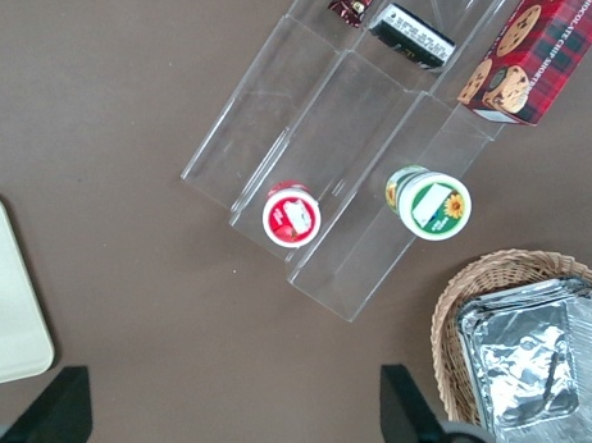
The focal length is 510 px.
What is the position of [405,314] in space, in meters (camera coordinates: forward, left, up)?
(0.665, -0.139, -0.118)

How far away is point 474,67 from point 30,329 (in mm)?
626

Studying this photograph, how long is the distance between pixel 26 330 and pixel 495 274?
59.6cm

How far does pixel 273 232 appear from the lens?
0.424 metres

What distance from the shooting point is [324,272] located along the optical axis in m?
0.621

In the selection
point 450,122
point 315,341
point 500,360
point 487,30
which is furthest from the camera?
point 315,341

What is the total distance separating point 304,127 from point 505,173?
0.248 meters

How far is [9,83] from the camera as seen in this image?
0.580 metres

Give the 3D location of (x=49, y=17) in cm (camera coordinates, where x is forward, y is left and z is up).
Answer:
(56.4, 28.4, 23.5)

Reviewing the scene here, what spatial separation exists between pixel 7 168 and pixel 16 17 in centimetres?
17.8

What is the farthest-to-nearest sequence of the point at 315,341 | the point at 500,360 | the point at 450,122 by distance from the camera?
1. the point at 315,341
2. the point at 500,360
3. the point at 450,122

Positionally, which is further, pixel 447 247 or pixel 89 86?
pixel 447 247

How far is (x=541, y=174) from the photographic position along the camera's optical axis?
62.5cm

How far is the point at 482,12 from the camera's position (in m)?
0.561

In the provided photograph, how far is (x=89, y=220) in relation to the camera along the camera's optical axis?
0.622 metres

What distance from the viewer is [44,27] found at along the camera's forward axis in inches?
22.28

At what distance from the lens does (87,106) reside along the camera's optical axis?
0.589 m

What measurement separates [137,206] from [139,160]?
5.7cm

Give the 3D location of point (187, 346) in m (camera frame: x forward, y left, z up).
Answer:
(0.661, 0.140, -0.161)

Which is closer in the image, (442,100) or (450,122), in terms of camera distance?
(450,122)

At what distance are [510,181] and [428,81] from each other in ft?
0.518

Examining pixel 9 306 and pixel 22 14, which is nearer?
pixel 22 14

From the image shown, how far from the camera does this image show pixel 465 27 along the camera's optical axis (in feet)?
1.873
